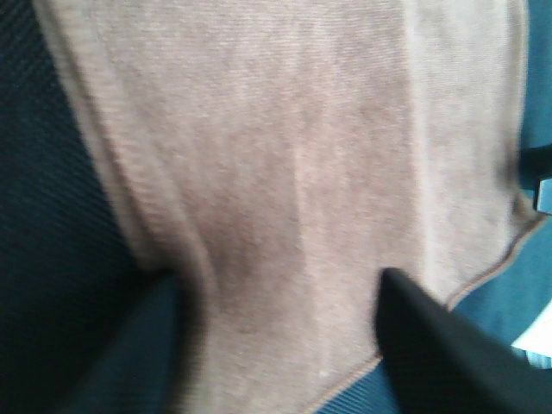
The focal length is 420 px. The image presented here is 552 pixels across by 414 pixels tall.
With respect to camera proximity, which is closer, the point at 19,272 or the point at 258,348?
the point at 19,272

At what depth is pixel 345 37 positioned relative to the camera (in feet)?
0.517

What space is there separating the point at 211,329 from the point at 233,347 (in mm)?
11

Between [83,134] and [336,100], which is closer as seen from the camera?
[83,134]

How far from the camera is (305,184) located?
0.150 meters

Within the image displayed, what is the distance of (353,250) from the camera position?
0.563 ft

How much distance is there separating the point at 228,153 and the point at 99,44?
44 mm

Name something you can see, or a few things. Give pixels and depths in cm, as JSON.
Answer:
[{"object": "towel", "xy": [285, 172], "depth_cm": 14.2}]

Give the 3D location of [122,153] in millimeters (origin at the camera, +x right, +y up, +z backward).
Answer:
(-37, 8, -104)

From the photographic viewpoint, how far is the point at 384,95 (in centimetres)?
17.7

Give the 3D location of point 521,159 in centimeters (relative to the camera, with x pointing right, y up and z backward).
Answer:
(16.8, 1.9, -29.3)

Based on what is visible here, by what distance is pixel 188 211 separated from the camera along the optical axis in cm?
11.8

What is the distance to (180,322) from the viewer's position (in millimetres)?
120

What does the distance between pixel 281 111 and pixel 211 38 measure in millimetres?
33

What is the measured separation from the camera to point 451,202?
0.228 metres

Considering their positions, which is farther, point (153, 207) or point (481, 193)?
point (481, 193)

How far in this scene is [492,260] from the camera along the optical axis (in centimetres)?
27.1

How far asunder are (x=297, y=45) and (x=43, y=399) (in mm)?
118
